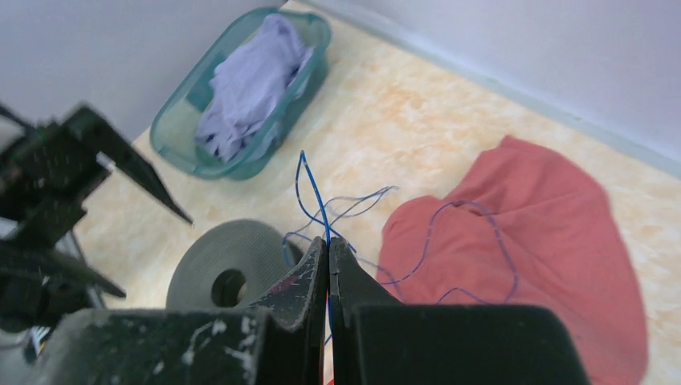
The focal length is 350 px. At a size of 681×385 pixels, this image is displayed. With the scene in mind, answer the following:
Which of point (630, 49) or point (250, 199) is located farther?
point (250, 199)

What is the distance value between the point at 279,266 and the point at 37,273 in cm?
25.1

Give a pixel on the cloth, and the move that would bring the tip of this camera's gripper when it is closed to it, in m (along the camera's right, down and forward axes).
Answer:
(546, 241), offset (0.260, 0.038, 0.279)

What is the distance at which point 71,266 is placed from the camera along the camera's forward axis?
0.897ft

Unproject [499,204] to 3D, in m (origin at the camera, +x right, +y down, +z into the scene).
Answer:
(0.209, 0.013, 0.455)

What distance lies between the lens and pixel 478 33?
54.1cm

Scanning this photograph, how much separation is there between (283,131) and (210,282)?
287 mm

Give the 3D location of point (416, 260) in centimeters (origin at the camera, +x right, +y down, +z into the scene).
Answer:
(9.1, 7.8, 41.6)

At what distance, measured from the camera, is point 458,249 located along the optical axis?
40.3 centimetres

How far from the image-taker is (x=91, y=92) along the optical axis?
0.710 metres

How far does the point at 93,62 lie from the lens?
685 mm

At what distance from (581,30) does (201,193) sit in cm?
62.7

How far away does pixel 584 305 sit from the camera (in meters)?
0.389

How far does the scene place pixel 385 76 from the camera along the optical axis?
2.084 ft

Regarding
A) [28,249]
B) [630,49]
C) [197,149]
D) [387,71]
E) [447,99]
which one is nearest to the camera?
[28,249]

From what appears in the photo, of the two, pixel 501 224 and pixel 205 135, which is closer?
pixel 501 224

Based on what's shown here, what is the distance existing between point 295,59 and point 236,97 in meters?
0.148

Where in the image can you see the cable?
[316,190]

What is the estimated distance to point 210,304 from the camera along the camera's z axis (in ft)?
1.522
